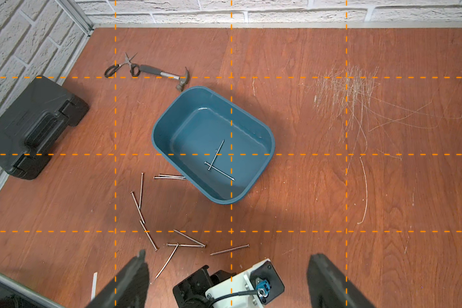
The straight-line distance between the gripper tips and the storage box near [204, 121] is 44.0 cm.
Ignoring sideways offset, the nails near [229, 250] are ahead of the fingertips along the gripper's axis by 21.5 cm.
